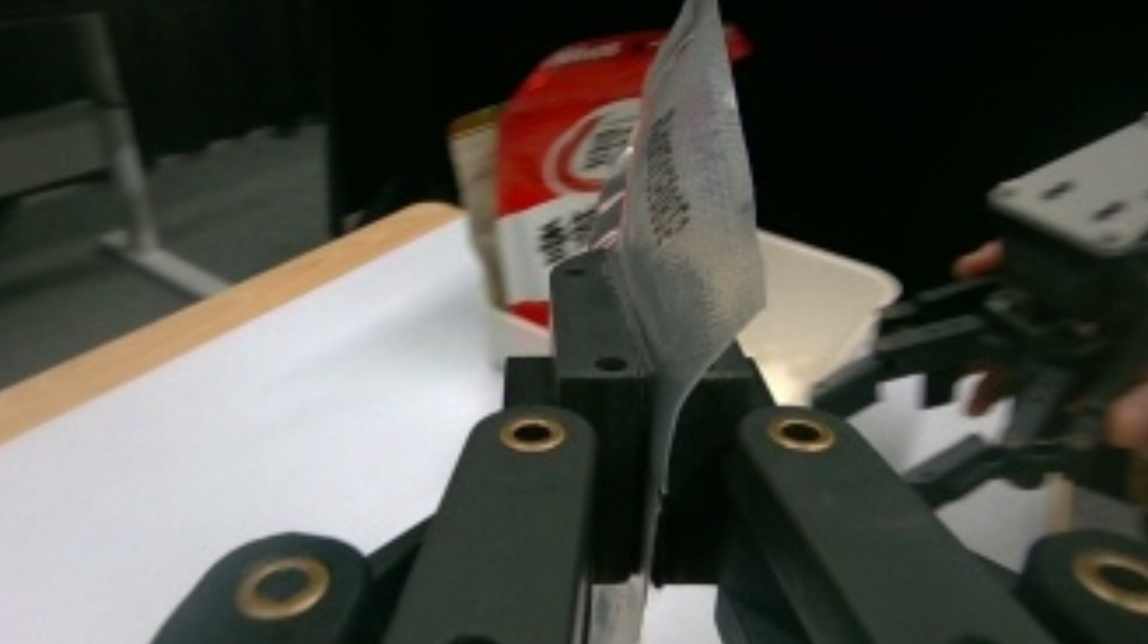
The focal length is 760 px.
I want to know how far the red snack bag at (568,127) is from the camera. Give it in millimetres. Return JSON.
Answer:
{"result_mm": 421}
